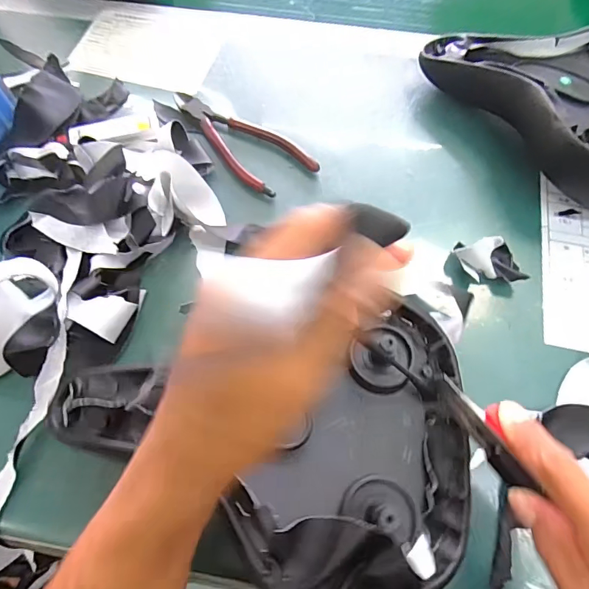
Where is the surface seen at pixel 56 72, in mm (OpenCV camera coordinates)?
(-243, -227, 435)

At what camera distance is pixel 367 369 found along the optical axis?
26.0 cm

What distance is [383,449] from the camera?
9.97 inches

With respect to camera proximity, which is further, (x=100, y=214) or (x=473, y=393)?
(x=100, y=214)

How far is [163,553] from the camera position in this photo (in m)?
0.164

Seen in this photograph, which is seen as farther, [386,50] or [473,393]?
[386,50]

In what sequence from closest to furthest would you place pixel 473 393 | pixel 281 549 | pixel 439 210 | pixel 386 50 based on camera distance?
pixel 281 549 → pixel 473 393 → pixel 439 210 → pixel 386 50

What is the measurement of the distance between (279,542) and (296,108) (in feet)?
1.252

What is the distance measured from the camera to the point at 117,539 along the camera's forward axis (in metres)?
0.163

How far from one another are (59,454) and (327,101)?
396 millimetres

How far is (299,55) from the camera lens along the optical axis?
0.460 meters

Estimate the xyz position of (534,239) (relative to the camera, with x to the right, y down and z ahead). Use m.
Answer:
(0.205, -0.047, 0.362)

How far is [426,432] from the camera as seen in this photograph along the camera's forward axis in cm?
25.8

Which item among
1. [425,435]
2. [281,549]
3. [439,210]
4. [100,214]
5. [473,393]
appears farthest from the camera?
[439,210]

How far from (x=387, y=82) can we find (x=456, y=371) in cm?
32.8

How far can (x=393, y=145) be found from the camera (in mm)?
395

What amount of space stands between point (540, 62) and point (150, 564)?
477 millimetres

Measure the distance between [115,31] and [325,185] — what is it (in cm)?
31.2

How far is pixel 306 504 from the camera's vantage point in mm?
226

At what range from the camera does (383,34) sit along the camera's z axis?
0.466m

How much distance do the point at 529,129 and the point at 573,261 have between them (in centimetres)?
12.0

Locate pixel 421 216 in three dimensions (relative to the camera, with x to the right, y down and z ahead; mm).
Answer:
(112, -68, 372)

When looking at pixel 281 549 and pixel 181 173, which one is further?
pixel 181 173
